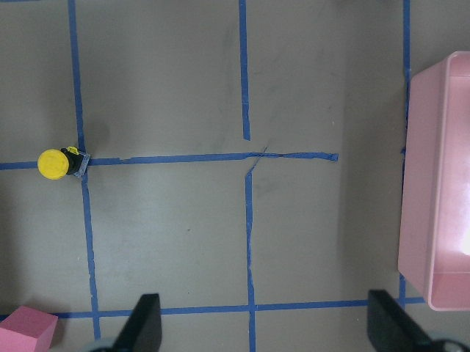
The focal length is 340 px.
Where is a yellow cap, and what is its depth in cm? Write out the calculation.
Pixel: (53, 161)
Endpoints: (42, 153), (64, 175)
Apparent span = √((64 - 42)² + (175 - 153)²) = 31 px
Actual span ≈ 3.8 cm
Depth = focal length · actual span / apparent span = 340 · 3.8 / 31 = 41.7 cm
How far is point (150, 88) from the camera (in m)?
0.493
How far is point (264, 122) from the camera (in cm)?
50.0
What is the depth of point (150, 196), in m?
0.510
